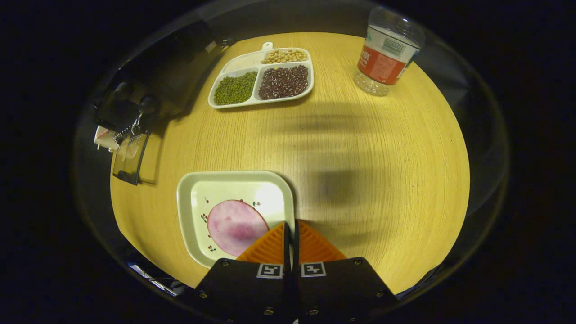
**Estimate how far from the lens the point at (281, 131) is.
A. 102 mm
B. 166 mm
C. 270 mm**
B.

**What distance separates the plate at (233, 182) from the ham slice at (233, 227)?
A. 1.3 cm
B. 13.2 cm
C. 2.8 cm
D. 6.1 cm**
D.

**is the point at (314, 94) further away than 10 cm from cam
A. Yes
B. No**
A.

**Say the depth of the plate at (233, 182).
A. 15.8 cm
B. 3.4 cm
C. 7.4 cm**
A.

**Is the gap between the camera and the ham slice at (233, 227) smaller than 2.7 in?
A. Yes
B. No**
B.

